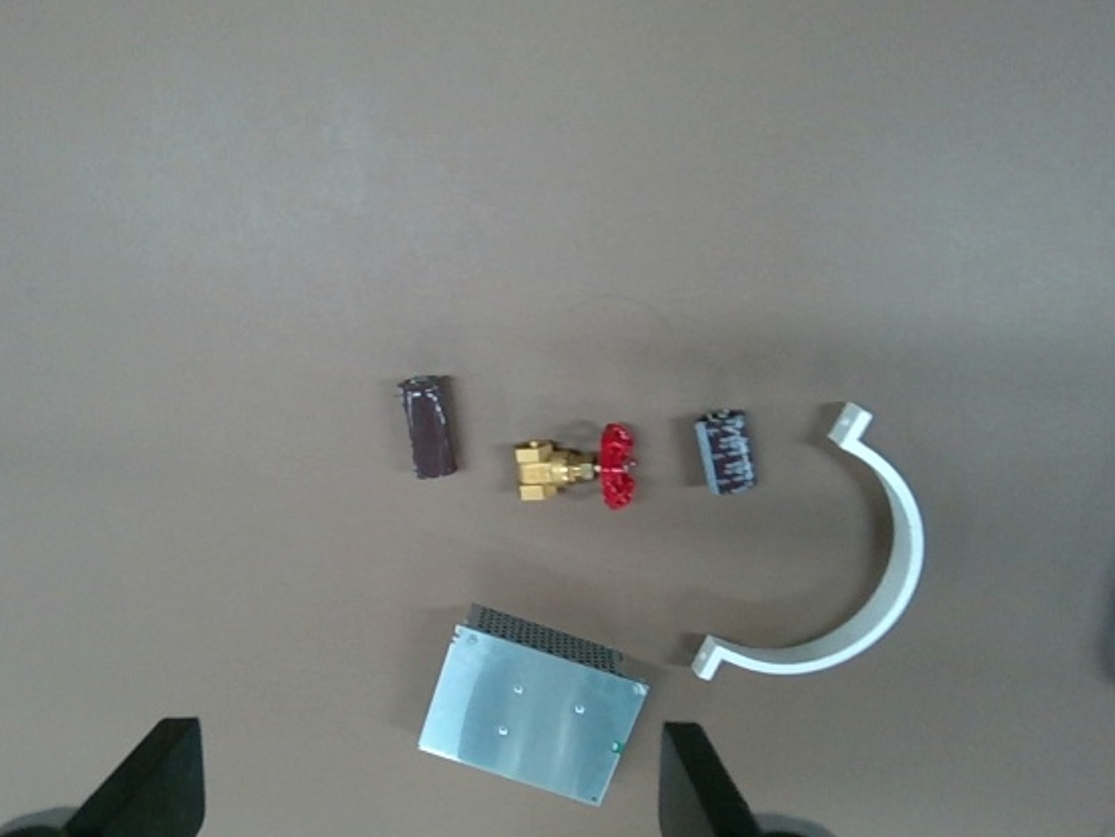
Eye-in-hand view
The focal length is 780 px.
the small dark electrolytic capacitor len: 2 in
